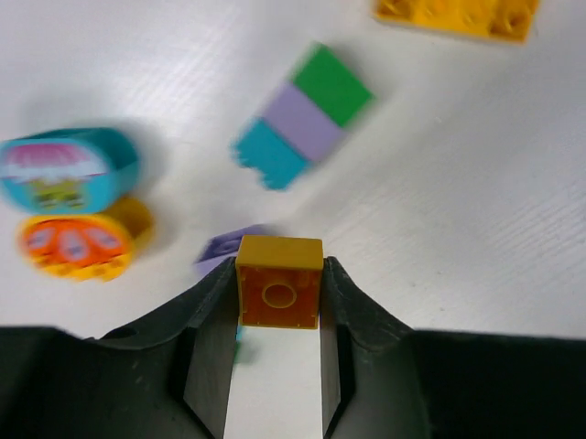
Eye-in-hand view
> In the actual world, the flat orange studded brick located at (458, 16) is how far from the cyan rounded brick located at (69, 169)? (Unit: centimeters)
17.4 cm
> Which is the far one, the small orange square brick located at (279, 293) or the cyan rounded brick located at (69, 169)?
the cyan rounded brick
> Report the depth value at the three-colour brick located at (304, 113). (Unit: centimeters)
14.1 cm
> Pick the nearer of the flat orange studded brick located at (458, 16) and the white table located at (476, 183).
the flat orange studded brick
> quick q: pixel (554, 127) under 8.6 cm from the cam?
no
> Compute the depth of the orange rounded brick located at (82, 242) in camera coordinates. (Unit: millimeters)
175 mm
